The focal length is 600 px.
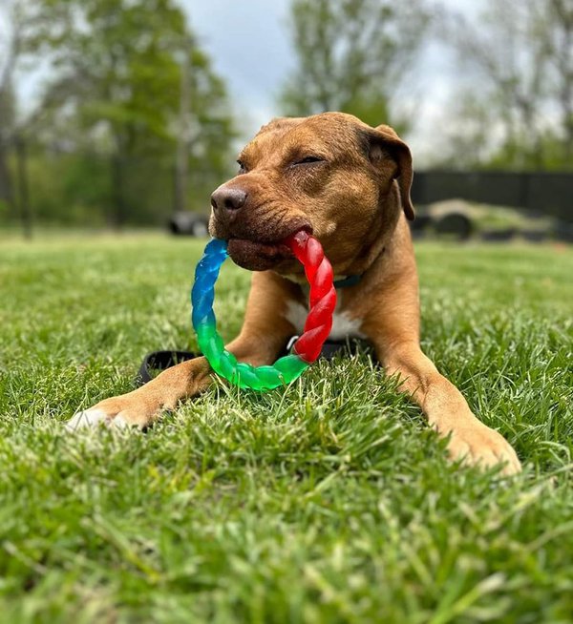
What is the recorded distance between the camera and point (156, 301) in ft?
16.4

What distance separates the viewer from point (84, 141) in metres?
34.3

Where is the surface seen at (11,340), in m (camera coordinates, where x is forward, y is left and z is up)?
(3.72, 1.71, -0.18)

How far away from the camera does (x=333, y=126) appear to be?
3328 millimetres

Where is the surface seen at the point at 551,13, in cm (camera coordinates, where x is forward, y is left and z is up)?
(2581, -1142, 1286)

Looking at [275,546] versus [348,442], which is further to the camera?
[348,442]

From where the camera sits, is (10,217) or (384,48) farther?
(384,48)

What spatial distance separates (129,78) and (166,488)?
36145mm

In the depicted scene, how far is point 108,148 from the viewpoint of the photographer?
36000 mm

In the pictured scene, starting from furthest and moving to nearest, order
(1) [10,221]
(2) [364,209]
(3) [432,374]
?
1. (1) [10,221]
2. (2) [364,209]
3. (3) [432,374]

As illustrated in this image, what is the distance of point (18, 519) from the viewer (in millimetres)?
1539

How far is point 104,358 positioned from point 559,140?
31426 mm

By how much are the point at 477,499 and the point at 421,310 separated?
3.01m

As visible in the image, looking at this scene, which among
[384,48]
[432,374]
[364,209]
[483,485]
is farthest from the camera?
[384,48]

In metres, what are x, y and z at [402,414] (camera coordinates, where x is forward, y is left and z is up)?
(2.41, -0.47, -0.41)

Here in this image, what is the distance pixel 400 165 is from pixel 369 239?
483mm

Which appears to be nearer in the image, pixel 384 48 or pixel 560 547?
pixel 560 547

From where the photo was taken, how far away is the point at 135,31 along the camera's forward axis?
109 ft

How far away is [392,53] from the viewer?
29.4 metres

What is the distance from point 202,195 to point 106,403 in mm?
29669

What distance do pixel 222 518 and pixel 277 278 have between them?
206cm

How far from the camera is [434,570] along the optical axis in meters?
1.36

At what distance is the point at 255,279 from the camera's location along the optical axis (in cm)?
372
